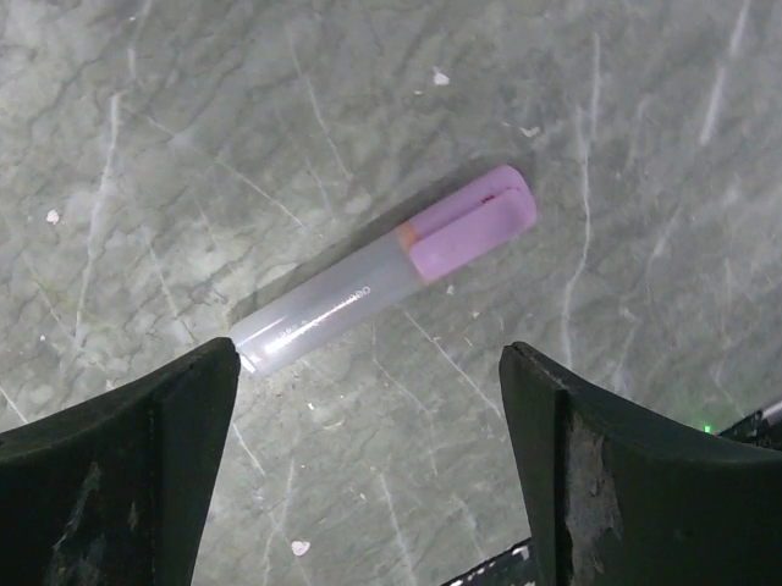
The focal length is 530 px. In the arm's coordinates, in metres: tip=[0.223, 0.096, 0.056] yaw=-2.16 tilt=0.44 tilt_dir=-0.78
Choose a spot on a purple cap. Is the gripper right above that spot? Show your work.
Purple cap: pixel (475, 220)
Going straight down, the gripper lands at: (363, 296)
Offset right in the image: about 0.037 m
Offset up in the image: about 0.027 m
Image right, in the arm's axes = (cos(yaw), sin(yaw)) = (cos(-2.16), sin(-2.16)) = (-0.556, -0.831)
Image up, in the arm's axes = (-sin(yaw), cos(yaw)) = (0.831, -0.556)
Move = offset right * image right + offset up * image up = 0.037 * (-0.556, -0.831) + 0.027 * (0.831, -0.556) = (0.002, -0.046) m
Target = tip + move = (0.223, 0.096) + (0.002, -0.046) = (0.225, 0.050) m
Distance to move = sqrt(0.002^2 + (-0.046)^2) = 0.046 m
Lined up (within 0.02 m)? 0.046 >= 0.02, so no
